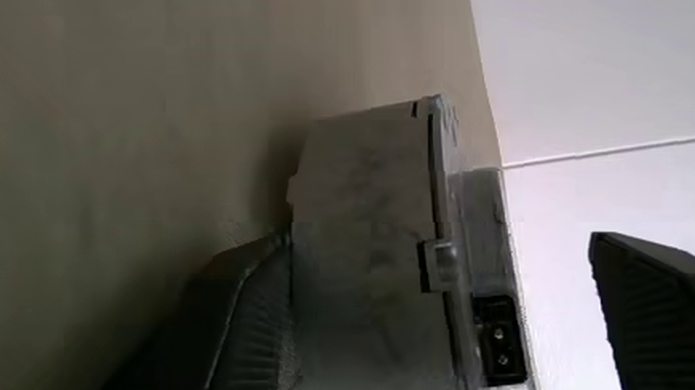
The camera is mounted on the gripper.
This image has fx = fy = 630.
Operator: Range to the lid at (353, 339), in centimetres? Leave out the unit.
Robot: 10.2
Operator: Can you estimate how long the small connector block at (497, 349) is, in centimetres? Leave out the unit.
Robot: 1.5
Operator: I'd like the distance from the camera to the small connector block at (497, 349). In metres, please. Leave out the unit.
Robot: 0.106
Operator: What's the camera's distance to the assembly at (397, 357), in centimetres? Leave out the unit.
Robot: 10.0
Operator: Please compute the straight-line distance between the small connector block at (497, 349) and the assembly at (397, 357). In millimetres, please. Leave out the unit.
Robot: 18
